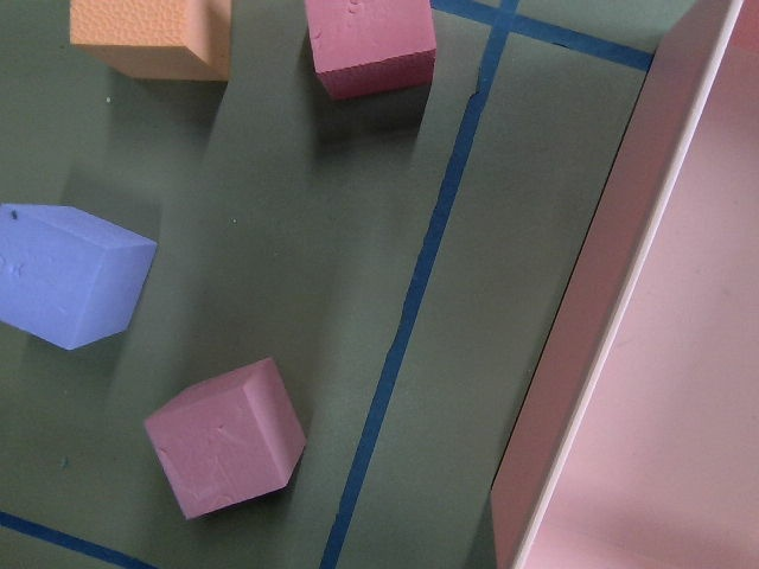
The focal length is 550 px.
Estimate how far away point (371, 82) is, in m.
0.296
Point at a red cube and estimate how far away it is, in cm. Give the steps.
Position in the image: (224, 440)
Edge pixels: (163, 467), (294, 414)
Apparent size = √((294 - 163)² + (467 - 414)²) = 141 px
True size ≈ 7.8 cm
Depth = focal length × true size / apparent size = 550 × 7.8 / 141 = 30.4 cm
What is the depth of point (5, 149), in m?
0.339
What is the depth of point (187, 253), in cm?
33.8
